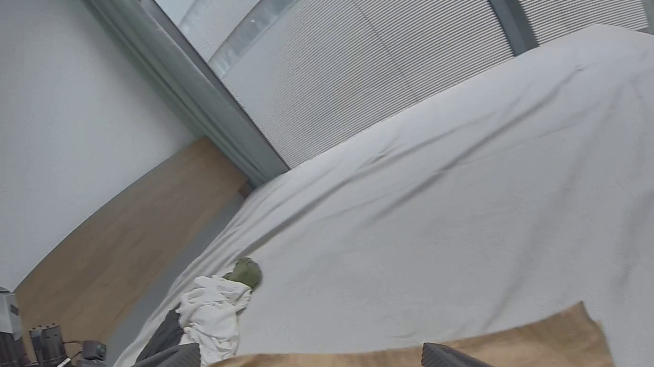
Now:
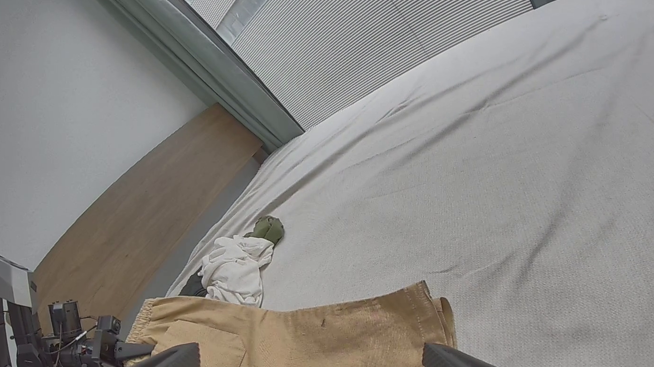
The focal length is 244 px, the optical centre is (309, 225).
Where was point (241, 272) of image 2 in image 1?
[219, 316]
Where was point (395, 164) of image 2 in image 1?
[369, 219]
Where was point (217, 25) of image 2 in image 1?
[211, 56]
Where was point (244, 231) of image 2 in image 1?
[223, 270]
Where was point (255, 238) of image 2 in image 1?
[234, 281]
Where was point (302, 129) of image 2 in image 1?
[287, 167]
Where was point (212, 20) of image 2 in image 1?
[206, 51]
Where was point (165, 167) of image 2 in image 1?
[150, 197]
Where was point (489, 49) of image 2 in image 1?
[468, 100]
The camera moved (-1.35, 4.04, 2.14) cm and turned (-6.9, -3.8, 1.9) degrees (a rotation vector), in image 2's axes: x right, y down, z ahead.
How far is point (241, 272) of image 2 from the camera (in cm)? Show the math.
Same point in image 1: (219, 316)
Lens distortion: too large to triangulate
Estimated depth ≈ 45.4 cm
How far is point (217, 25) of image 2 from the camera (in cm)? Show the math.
Same point in image 1: (211, 56)
Lens distortion: too large to triangulate
Estimated depth ≈ 108.3 cm
